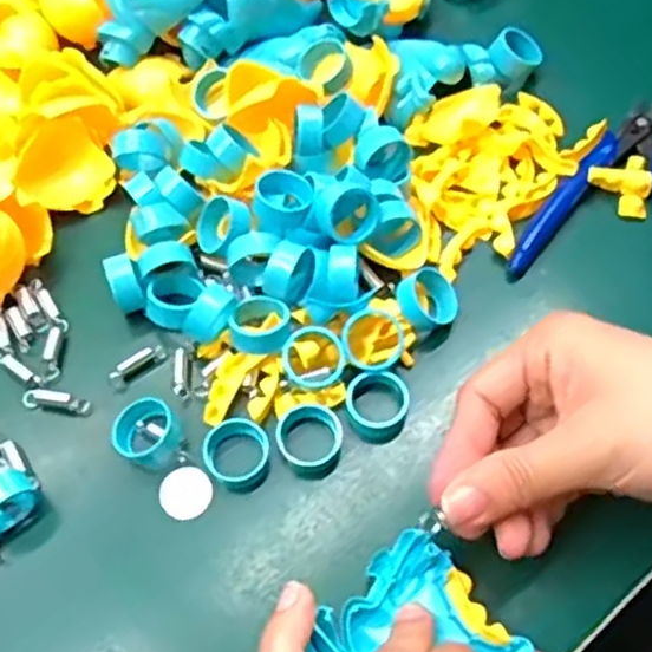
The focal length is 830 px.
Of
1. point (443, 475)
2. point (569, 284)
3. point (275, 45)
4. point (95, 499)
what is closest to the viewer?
point (443, 475)

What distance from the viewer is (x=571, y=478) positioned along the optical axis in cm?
27.3

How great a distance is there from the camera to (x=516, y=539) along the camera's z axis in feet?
0.94

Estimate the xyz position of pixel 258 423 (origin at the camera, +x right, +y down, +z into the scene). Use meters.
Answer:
(-0.028, 0.040, 0.336)

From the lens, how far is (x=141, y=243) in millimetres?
367

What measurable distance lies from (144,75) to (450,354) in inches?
8.14

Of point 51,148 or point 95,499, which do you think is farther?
point 51,148

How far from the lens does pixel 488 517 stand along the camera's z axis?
0.28 m

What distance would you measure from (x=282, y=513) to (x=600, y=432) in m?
0.12

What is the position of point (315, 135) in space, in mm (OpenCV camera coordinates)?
(-5, -86, 371)

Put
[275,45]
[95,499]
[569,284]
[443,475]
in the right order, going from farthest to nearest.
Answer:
[275,45] → [569,284] → [95,499] → [443,475]

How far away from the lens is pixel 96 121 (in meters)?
0.38

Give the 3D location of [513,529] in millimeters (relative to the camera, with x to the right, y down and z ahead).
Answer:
(64, 70, 286)

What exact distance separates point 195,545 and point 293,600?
64 millimetres

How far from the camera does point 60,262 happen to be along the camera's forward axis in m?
0.38

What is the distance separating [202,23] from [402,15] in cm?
10.2

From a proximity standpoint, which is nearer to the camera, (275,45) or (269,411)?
(269,411)

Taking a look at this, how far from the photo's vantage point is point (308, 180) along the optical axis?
1.172 feet

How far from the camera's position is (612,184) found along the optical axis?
0.38 meters

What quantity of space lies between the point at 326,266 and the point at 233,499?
10.1 centimetres

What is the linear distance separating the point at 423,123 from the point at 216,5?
4.66 inches

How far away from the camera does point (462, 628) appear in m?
0.29

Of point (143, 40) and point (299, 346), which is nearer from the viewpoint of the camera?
point (299, 346)
